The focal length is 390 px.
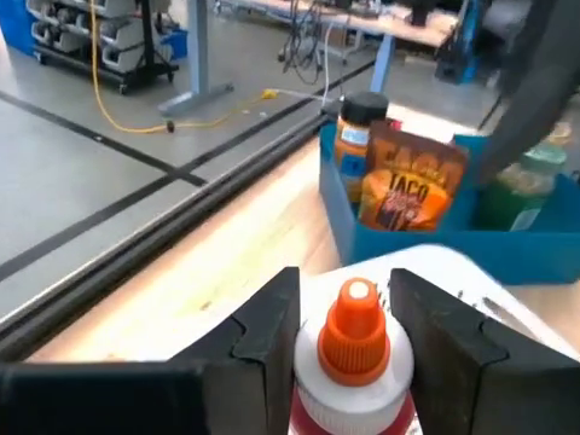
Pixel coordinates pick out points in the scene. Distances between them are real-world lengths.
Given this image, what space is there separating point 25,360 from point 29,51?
345.3cm

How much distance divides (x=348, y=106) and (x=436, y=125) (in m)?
0.316

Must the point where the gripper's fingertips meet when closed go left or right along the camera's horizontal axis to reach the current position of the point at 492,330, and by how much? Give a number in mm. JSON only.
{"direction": "right", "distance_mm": 20}

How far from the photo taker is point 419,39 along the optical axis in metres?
1.613

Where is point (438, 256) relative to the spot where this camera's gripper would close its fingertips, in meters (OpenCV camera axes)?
(0.077, 0.005, 0.131)

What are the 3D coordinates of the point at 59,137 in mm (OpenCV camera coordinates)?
(-1221, -427, 2138)

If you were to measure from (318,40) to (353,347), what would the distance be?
347.1cm

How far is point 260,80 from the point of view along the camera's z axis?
10.456ft

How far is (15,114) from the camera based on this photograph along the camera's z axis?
89.28 inches

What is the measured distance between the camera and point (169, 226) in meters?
0.342

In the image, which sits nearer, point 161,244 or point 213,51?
point 161,244

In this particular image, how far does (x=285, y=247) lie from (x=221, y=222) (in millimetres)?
67

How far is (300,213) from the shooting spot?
401 mm

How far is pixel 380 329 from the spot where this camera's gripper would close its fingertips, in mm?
33

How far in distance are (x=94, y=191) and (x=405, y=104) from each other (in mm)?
2379

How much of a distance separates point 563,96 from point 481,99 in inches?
150.93

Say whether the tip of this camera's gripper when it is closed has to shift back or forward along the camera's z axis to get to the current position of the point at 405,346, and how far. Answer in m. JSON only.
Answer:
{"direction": "back", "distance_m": 0.024}

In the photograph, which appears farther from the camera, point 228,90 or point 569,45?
point 228,90

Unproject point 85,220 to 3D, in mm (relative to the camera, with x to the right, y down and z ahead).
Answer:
(-834, 13, 1637)

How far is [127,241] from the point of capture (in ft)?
1.059

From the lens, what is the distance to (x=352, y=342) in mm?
75

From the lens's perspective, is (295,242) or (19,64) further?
(19,64)

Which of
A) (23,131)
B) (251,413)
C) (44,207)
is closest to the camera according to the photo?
(251,413)

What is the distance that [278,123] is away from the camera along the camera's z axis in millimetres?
2599

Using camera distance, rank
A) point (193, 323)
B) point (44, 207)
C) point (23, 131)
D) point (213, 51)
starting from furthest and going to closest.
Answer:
point (213, 51) > point (23, 131) > point (44, 207) > point (193, 323)

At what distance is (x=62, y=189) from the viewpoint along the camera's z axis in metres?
1.782

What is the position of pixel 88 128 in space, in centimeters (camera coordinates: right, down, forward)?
(-112.3, -49.7, 224.4)
